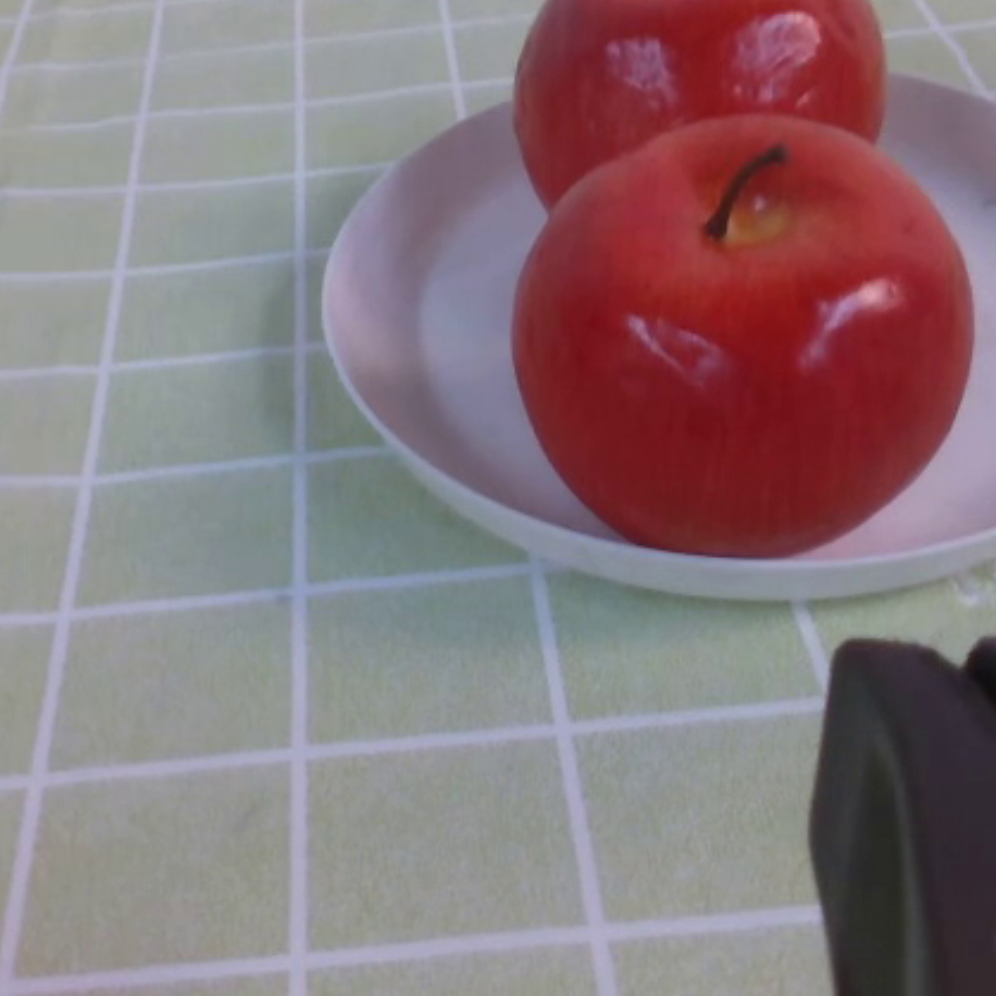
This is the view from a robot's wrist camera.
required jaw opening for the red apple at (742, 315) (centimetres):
7.9
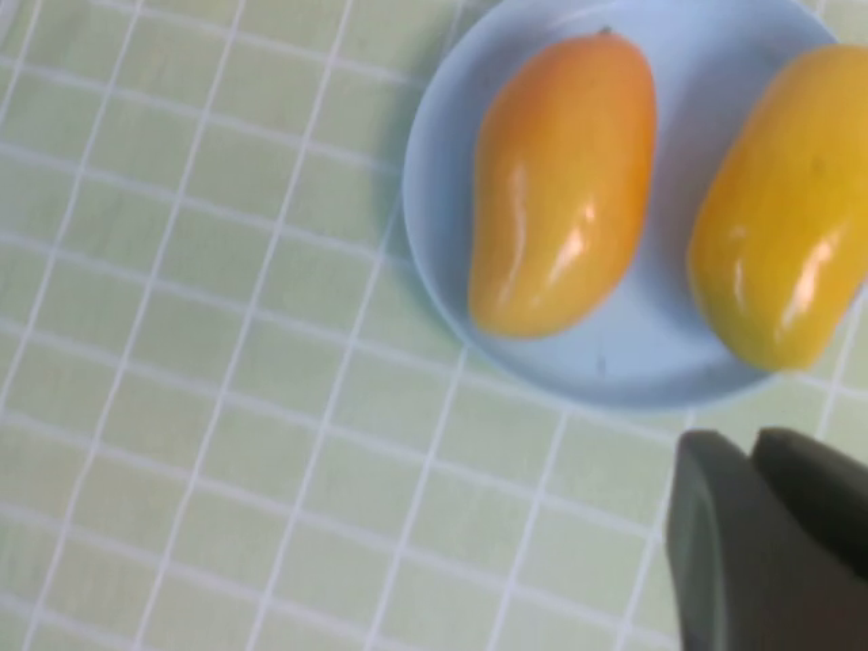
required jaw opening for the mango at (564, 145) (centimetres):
6.7
